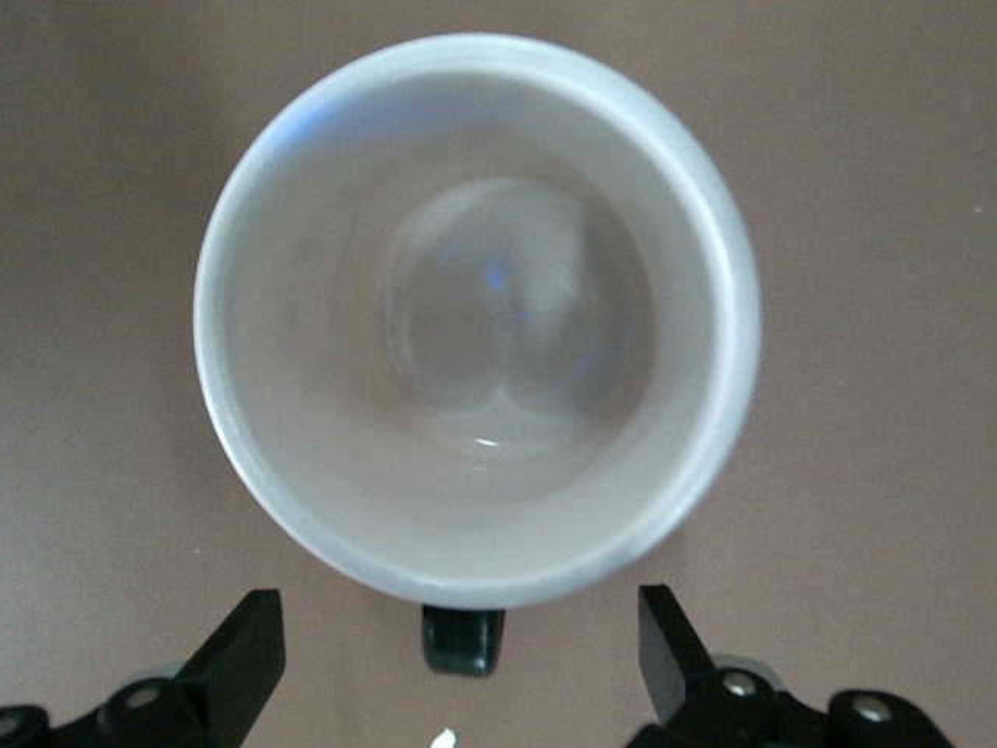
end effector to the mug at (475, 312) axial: 0.030 m
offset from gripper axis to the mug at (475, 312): 0.003 m to the right, 0.076 m up
